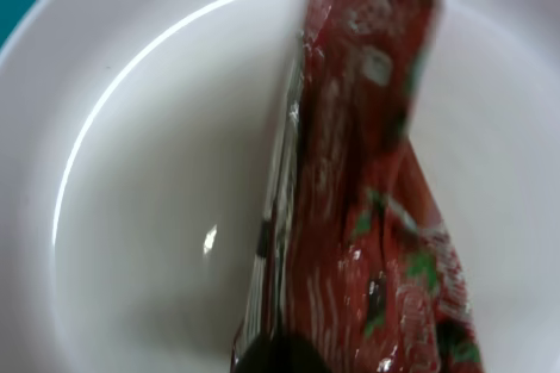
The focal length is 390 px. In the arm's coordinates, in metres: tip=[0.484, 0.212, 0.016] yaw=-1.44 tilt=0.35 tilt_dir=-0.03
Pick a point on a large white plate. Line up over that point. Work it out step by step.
Large white plate: at (107, 178)
Going straight down, the gripper lands at: (278, 343)
Gap right in the picture ≈ -0.043 m
Gap up in the picture ≈ 0.043 m
Picture right, in the arm's axes = (cos(yaw), sin(yaw)) = (cos(-1.44), sin(-1.44)) = (0.130, -0.991)
Picture up, in the arm's axes = (-sin(yaw), cos(yaw)) = (0.991, 0.130)
Move = gap right × picture right + gap up × picture up = -0.043 × (0.130, -0.991) + 0.043 × (0.991, 0.130) = (0.037, 0.048) m
Goal = tip + move = (0.484, 0.212) + (0.037, 0.048) = (0.521, 0.260) m
Distance to move = √(0.037² + 0.048²) = 0.061 m
Lined up before moving (within 0.02 m)? 0.061 ≥ 0.02, so no
